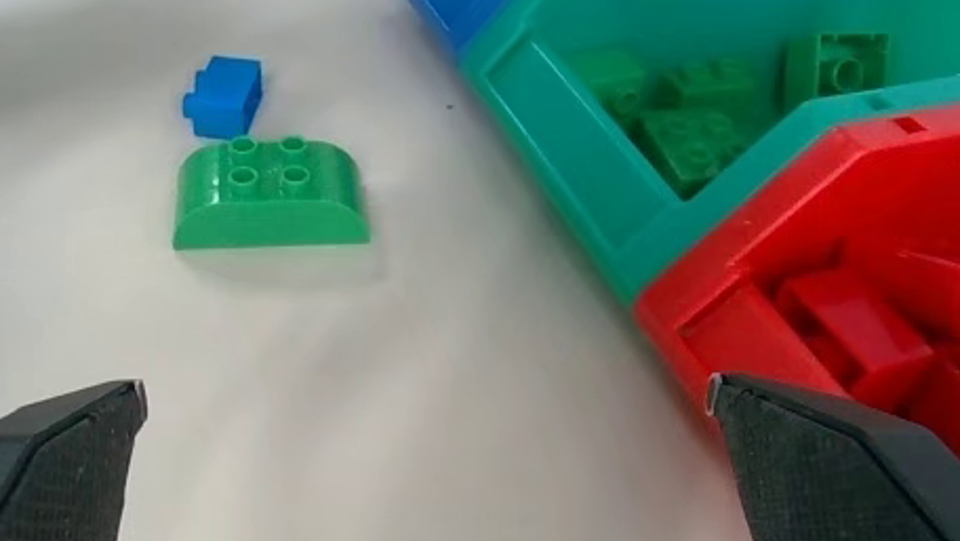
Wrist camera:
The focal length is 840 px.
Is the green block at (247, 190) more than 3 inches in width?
No.
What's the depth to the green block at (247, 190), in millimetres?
252
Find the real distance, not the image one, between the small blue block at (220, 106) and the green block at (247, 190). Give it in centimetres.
5.4
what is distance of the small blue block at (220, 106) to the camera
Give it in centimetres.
28.9
